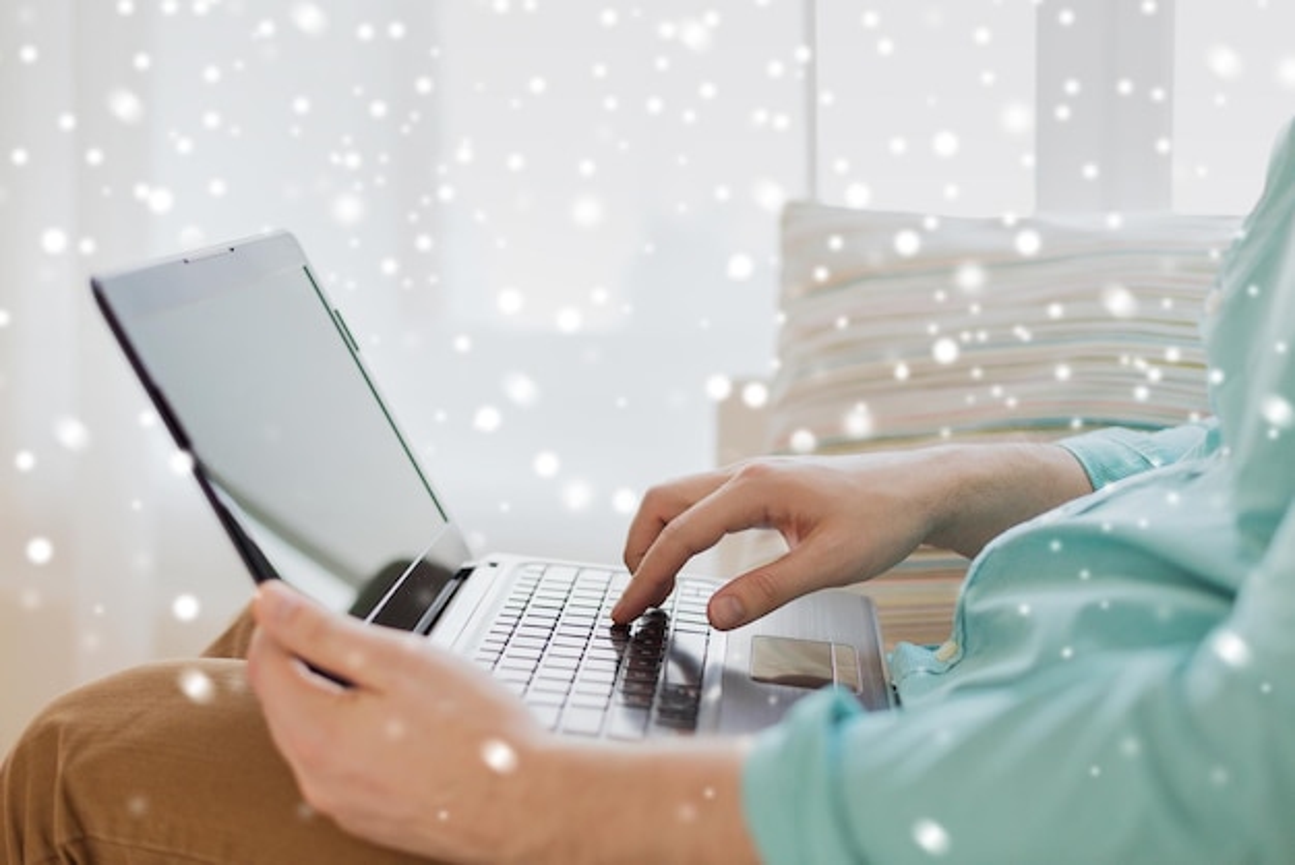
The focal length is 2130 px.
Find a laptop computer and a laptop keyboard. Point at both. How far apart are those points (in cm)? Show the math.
Laptop computer: at (402, 537), depth: about 115.3 cm
Laptop keyboard: at (600, 652), depth: about 106.2 cm
Difference across the image: about 12.2 cm
Depth difference = 115.3 - 106.2 = 9.1 cm
Total distance = sqrt(difference across the image^2 + depth difference^2) = sqrt(12.2^2 + 9.1^2) = 15.2 cm
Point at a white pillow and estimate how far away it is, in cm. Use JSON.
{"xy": [987, 323], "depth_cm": 140.6}
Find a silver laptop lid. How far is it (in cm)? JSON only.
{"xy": [288, 427], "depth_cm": 105.8}
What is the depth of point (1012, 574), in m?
1.015
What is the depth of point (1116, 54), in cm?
187.8
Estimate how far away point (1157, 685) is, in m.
0.815
